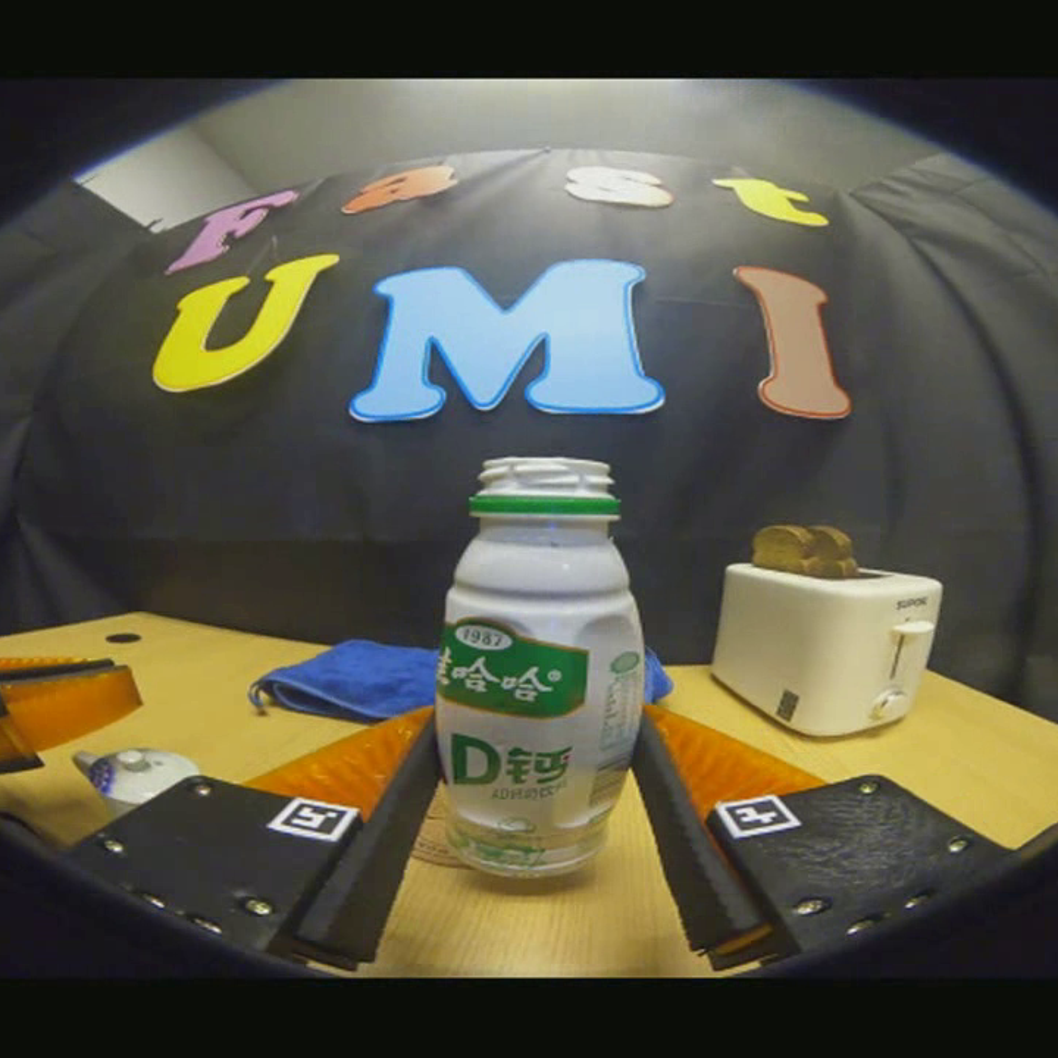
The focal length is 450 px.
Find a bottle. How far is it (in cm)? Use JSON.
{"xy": [540, 648], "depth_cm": 10.1}
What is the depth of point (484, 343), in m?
0.459
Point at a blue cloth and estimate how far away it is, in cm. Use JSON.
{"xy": [363, 681], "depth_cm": 33.5}
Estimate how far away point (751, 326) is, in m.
0.402
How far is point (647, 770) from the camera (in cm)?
11.0
